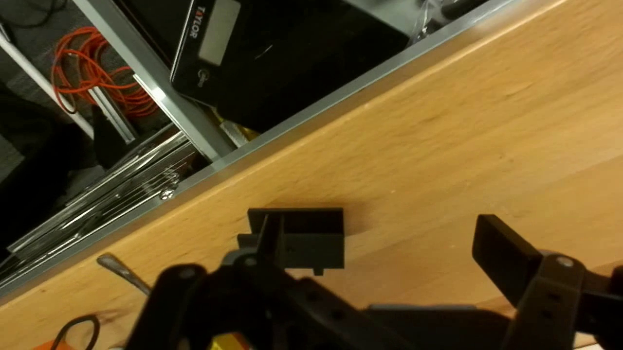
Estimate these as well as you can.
[request] Camera distance of the black bracket located at (x=316, y=250)?
[reply] 258 mm
[request] In terms of distance from the camera, by what margin does the surface at (x=324, y=169) exceed the surface at (x=542, y=60)?
[reply] 51 mm
[request] Work out whether the surface at (x=99, y=94) or the surface at (x=235, y=60) is the more distant one.
[reply] the surface at (x=99, y=94)
